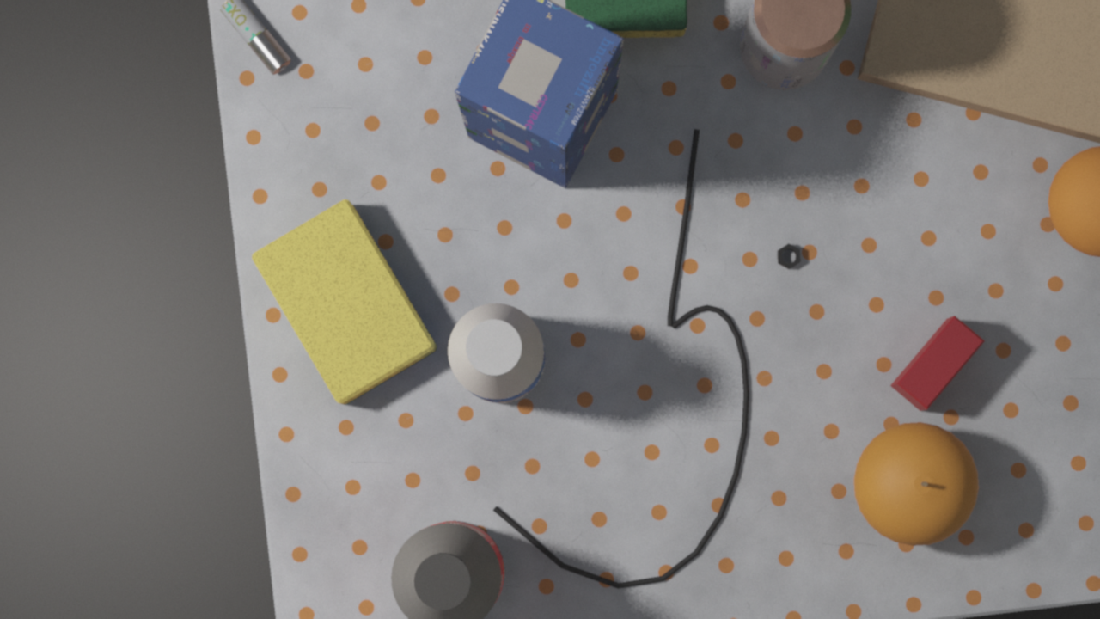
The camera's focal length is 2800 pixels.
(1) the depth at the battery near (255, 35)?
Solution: The camera is 1.64 metres from the battery near (255, 35).
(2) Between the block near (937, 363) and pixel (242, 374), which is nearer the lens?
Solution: The nearer one is the block near (937, 363).
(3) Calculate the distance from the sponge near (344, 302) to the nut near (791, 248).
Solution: Approximately 0.26 metres.
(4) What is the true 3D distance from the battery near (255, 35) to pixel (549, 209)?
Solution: It's about 0.20 metres.
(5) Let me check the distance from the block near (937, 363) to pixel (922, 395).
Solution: I'd say 0.02 metres.
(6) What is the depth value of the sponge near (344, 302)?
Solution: About 1.61 metres.
